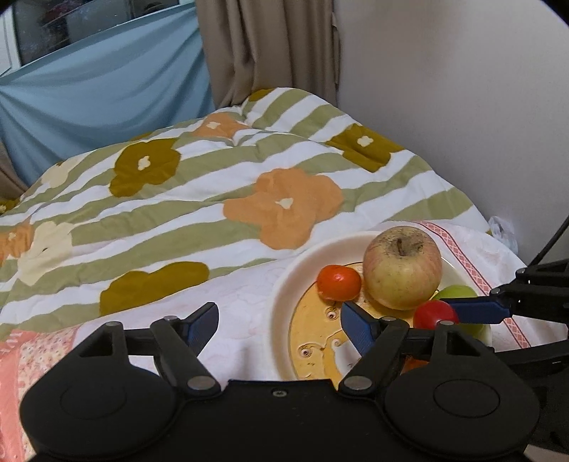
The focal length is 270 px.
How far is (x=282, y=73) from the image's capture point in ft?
3.223

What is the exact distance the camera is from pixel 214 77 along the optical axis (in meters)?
0.955

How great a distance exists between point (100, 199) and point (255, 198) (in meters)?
0.488

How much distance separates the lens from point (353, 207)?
59.3 cm

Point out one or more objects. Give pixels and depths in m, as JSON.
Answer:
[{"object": "tangerine", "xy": [338, 283], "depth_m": 0.212}]

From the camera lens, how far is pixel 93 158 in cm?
75.0

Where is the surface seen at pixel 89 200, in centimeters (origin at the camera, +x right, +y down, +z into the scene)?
(-59.1, -14.6, 65.9)

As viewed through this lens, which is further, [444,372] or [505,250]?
[505,250]

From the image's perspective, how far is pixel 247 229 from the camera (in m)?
0.555

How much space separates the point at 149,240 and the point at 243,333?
428mm

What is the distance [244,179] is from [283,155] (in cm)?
13.3

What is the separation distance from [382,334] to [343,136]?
830mm

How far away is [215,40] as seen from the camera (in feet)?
2.629

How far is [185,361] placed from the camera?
71 mm

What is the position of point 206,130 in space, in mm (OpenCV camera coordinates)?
(-265, -422, 864)

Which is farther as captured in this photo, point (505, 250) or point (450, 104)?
point (450, 104)

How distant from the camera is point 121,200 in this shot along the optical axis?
0.650 meters

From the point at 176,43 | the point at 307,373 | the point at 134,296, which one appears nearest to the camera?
the point at 307,373
